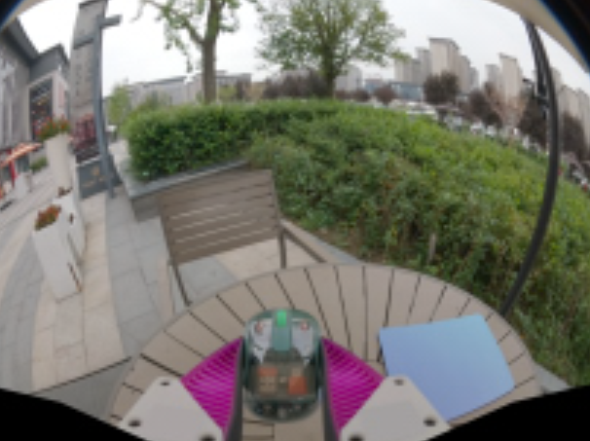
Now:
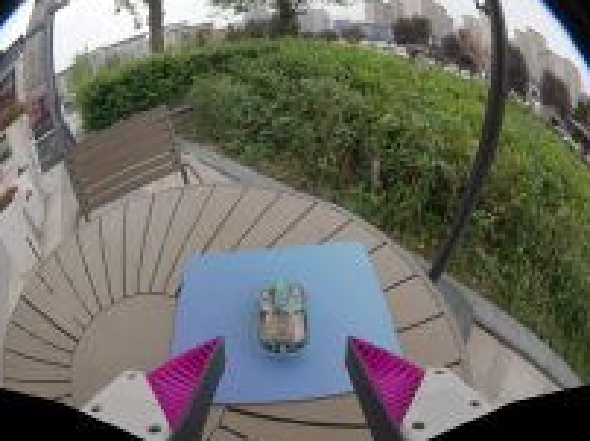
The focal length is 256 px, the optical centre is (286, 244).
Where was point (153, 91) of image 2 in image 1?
[210, 142]
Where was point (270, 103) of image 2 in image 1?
[330, 171]
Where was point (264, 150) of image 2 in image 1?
[325, 217]
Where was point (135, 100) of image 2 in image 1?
[191, 148]
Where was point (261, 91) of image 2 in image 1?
[321, 158]
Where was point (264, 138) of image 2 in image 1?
[325, 206]
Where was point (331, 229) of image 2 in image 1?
[460, 306]
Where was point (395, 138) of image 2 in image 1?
[450, 214]
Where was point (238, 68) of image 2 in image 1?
[297, 131]
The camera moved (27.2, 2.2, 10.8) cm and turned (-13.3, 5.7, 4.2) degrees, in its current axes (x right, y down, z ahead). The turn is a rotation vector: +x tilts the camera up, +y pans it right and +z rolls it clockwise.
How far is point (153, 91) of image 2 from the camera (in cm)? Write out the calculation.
Same point in image 1: (210, 142)
Lens distortion: too large to triangulate
Depth ~ 249.0 cm
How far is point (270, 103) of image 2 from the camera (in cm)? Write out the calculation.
Same point in image 1: (330, 171)
Lens distortion: too large to triangulate
Depth ~ 206.3 cm
